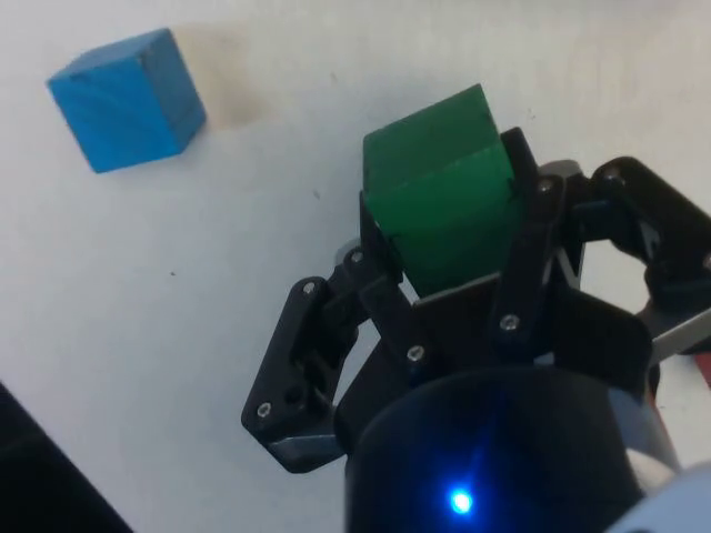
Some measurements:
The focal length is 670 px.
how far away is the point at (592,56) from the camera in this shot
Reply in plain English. Its depth is about 13.3 in.
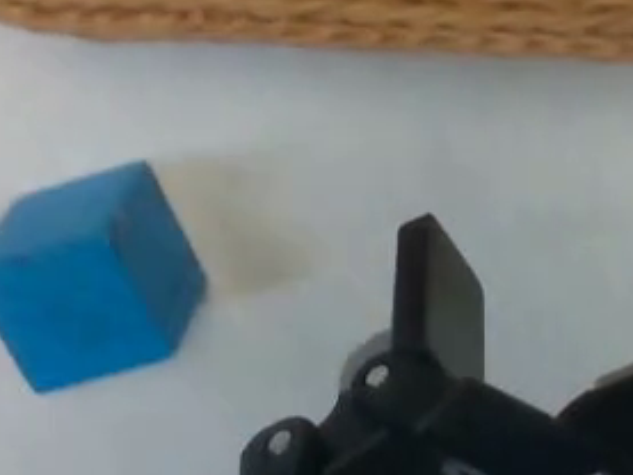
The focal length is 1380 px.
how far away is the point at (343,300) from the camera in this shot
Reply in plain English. Its depth is about 18.8 in.
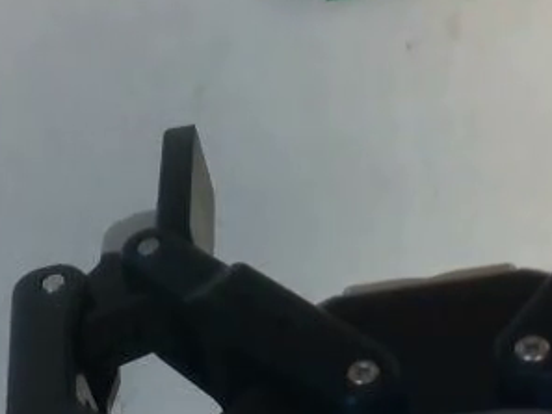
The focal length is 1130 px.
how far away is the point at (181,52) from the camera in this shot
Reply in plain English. Its depth is about 16.5 in.
